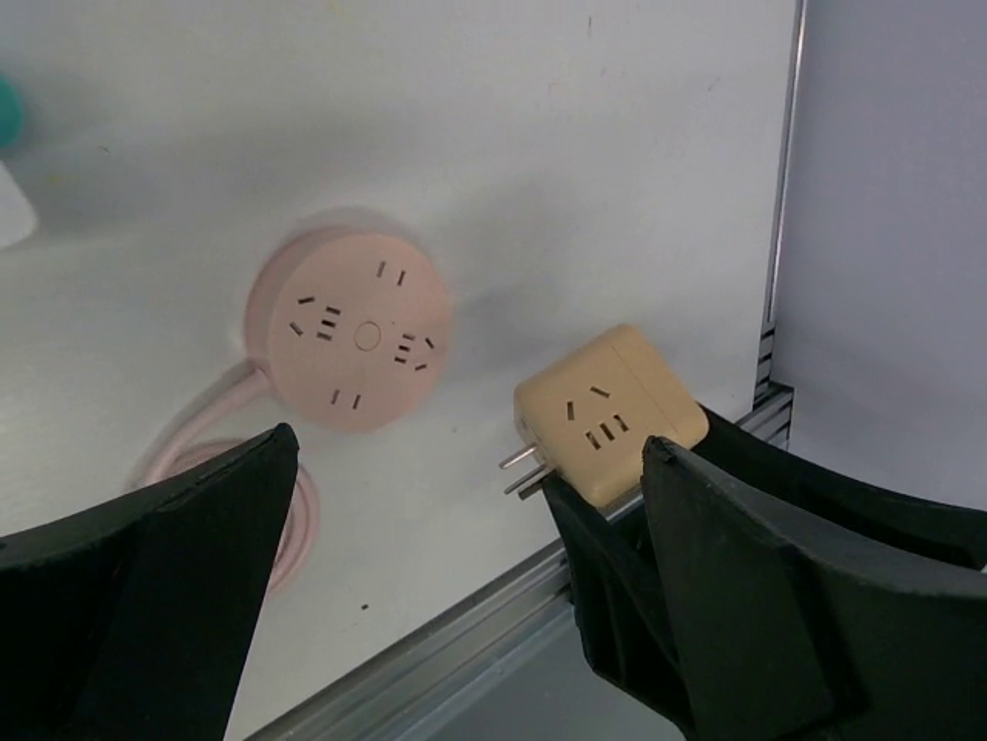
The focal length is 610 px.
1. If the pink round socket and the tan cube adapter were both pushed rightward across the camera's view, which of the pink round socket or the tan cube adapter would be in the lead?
the tan cube adapter
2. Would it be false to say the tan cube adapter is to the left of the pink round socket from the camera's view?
yes
